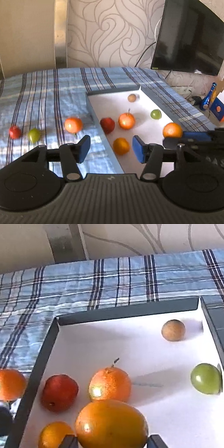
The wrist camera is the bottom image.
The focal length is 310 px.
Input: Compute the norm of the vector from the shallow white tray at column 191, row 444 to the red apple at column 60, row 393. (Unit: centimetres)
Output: 12.4 centimetres
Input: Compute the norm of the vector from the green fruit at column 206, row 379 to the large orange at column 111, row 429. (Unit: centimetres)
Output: 15.3 centimetres
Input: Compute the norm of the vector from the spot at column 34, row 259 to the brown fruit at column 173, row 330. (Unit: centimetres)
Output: 42.8 centimetres
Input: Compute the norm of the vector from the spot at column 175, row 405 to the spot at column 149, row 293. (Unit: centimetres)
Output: 22.4 centimetres
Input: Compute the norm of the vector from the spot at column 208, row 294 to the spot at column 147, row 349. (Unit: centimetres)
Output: 14.5 centimetres
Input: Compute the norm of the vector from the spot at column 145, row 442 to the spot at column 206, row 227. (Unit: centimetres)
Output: 59.4 centimetres
